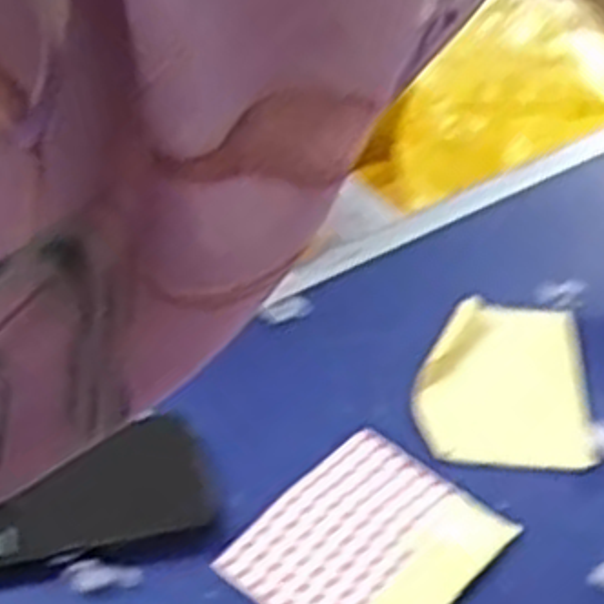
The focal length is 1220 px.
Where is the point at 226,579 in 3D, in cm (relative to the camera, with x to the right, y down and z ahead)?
(-3.8, 13.7, 60.4)

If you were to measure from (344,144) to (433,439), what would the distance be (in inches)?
22.28

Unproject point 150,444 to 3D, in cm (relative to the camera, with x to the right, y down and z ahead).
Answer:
(-8.0, 7.5, 63.8)

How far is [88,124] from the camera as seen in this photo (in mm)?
128

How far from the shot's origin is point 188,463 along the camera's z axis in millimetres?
638

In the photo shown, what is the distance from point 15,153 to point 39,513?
494mm

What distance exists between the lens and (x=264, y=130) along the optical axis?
0.12 metres

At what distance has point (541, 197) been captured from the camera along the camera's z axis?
824 millimetres

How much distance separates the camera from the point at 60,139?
0.413 feet

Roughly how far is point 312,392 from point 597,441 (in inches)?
6.17

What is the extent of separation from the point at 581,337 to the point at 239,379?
204 millimetres

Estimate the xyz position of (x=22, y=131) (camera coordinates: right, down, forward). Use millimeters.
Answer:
(-28, -17, 122)

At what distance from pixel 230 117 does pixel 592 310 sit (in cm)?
67.3

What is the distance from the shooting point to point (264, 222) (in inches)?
5.10

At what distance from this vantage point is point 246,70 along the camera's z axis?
11.9 centimetres

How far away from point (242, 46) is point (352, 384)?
583 millimetres

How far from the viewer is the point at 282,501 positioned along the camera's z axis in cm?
63.4

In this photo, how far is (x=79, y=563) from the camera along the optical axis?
59.0cm
